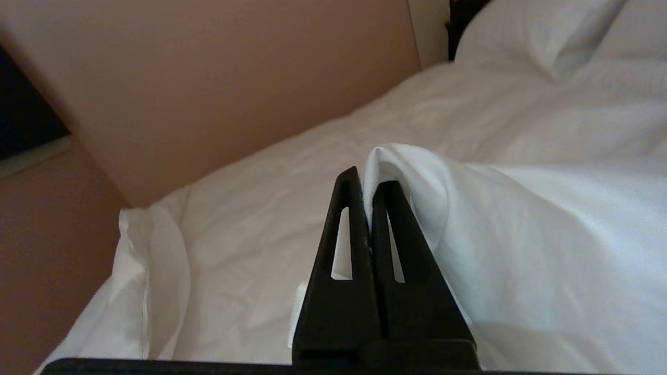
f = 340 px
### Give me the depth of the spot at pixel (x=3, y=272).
Around 48.6 in.

